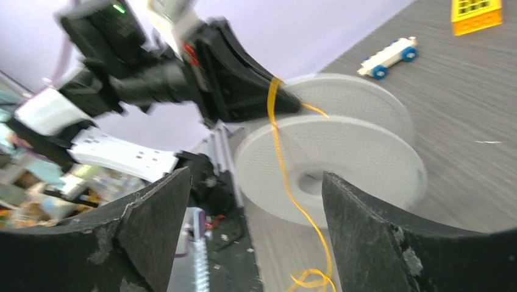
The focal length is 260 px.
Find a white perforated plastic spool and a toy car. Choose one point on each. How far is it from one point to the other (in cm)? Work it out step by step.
White perforated plastic spool: pixel (345, 95), depth ≈ 27.1 cm
Toy car: pixel (401, 51), depth ≈ 52.1 cm
Offset in the image plane ≈ 23.8 cm
Depth offset = 52.1 - 27.1 = 25.0 cm
Total distance = √(offset in the image plane² + depth offset²) = √(23.8² + 25.0²) = 34.5 cm
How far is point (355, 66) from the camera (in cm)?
62.1
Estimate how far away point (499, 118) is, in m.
0.354
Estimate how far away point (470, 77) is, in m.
0.421
